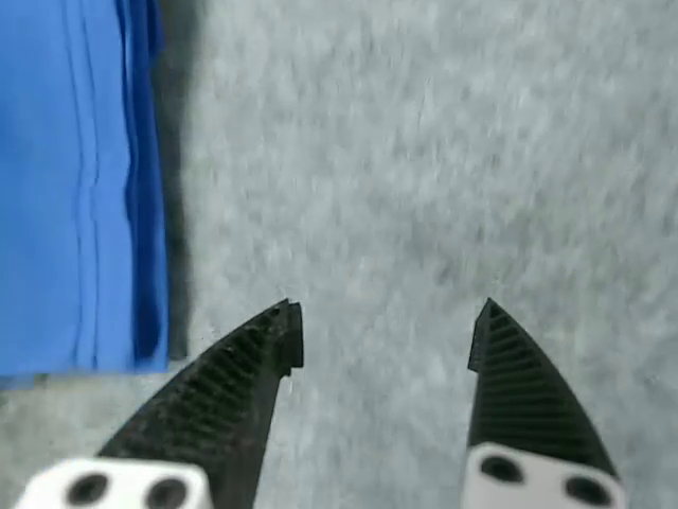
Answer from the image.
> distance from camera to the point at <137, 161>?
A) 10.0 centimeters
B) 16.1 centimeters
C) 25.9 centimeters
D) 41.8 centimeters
B
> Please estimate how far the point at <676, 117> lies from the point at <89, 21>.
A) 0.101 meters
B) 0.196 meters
B
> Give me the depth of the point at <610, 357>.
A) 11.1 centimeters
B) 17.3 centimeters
B
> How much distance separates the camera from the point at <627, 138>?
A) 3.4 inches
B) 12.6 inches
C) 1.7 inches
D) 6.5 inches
D
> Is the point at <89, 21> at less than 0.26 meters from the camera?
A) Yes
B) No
A
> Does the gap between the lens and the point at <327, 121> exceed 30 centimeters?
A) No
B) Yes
A
